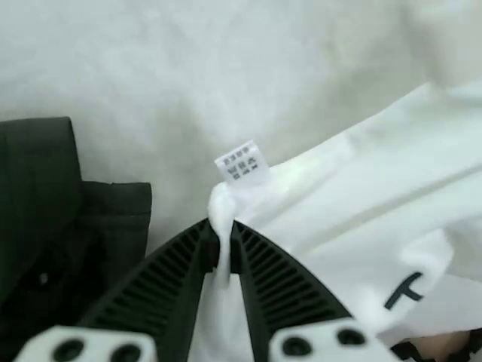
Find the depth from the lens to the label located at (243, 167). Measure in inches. The label located at (243, 167) sits about 5.3 in away.
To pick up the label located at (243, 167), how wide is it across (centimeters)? It's about 1.8 cm across.
